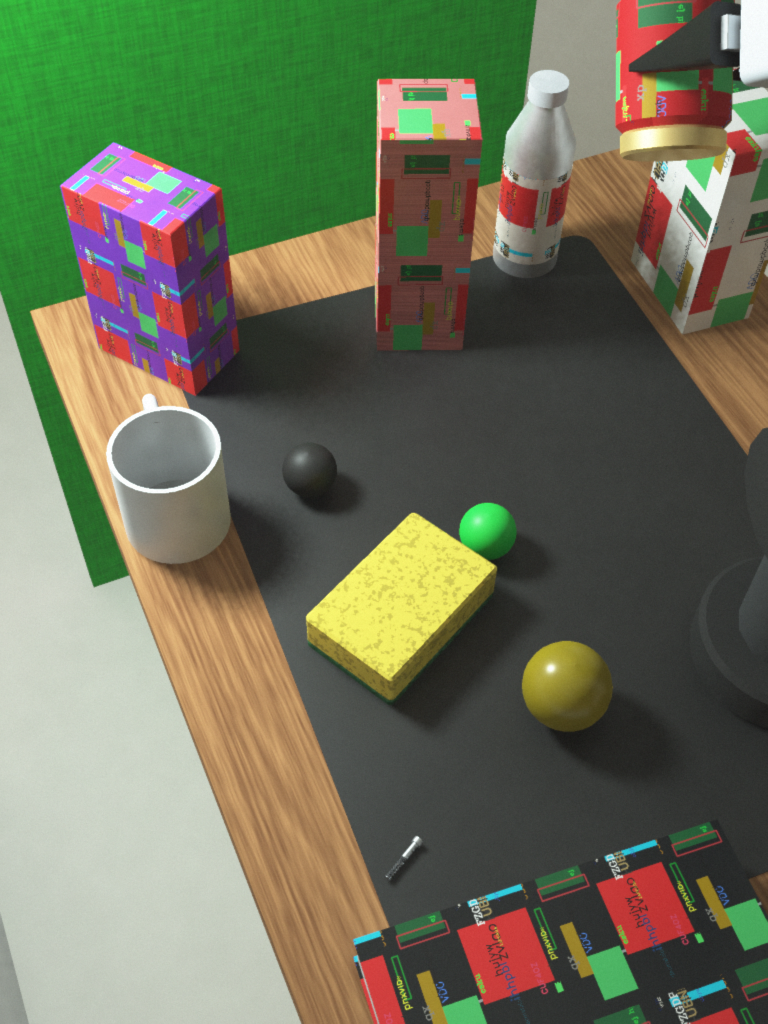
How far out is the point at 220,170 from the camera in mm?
1281

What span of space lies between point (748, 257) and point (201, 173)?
592 mm

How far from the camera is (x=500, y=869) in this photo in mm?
730

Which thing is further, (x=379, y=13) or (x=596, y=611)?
(x=379, y=13)

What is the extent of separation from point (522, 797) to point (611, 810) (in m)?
0.055

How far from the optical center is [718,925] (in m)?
0.680

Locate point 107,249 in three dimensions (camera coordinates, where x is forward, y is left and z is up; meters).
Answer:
(0.878, 0.199, 0.189)

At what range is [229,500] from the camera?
0.893m

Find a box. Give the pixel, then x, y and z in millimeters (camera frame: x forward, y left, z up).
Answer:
(710, 224), at (919, -246, 216)

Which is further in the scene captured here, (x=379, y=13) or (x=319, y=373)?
(x=379, y=13)

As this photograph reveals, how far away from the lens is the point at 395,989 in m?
0.656

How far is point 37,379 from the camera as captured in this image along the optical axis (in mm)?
1393

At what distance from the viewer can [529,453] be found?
925 mm

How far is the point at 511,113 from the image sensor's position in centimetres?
138.8

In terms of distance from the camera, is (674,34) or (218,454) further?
(218,454)

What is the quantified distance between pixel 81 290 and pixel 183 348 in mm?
460

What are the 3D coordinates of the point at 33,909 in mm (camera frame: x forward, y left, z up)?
(1453, 417, -473)

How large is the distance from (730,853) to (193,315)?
0.519 m

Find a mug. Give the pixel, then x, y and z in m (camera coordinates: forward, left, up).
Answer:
(168,463), at (0.883, 0.156, 0.035)
